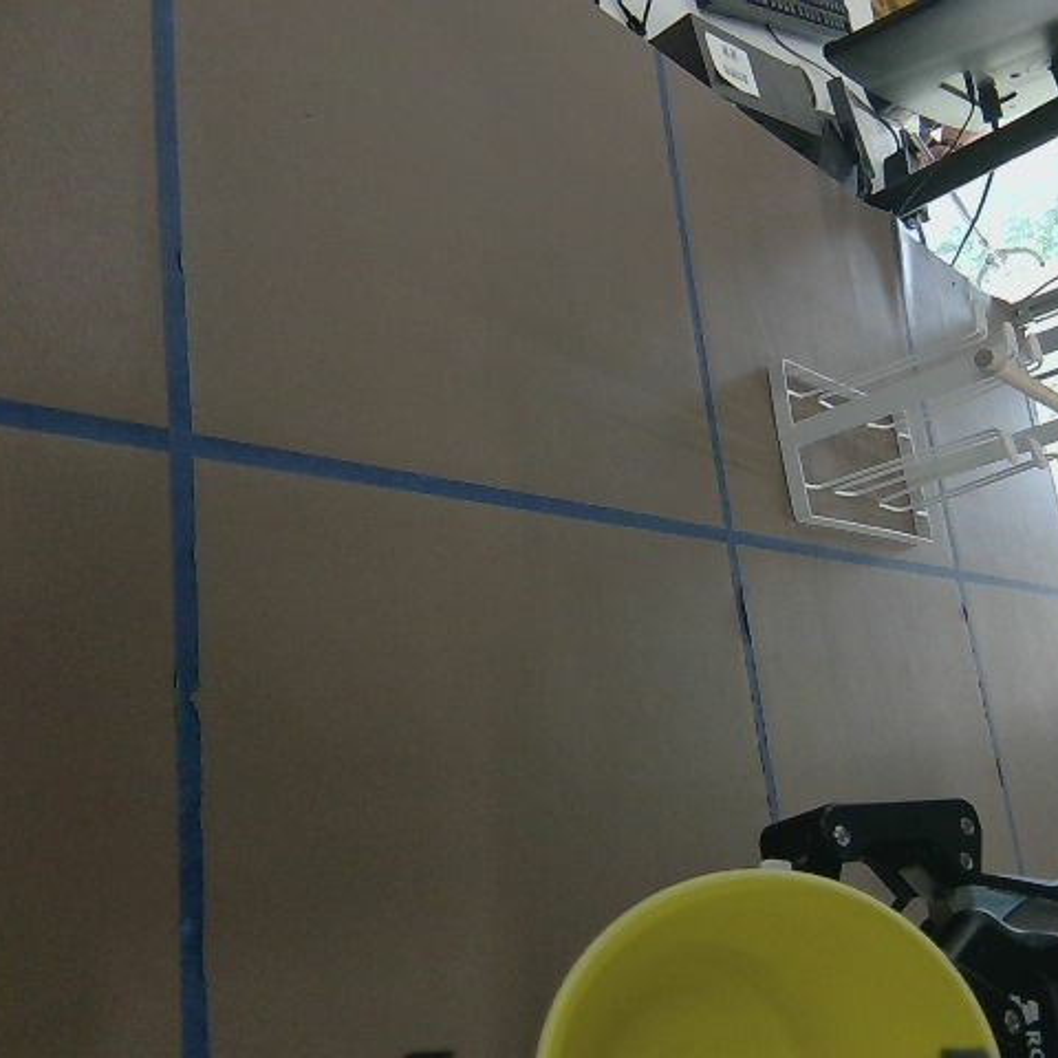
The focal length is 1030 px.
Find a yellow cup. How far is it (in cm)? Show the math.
Pixel: (739, 964)
Endpoints: (578, 963), (948, 963)
Span in the image = 948 - 578 = 370 px
True span ≈ 7.9 cm
Distance from the camera = focal length × true span / span in the image = 1030 × 7.9 / 370 = 22.0 cm
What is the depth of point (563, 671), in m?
0.552
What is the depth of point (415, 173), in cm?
56.2
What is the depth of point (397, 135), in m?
0.558
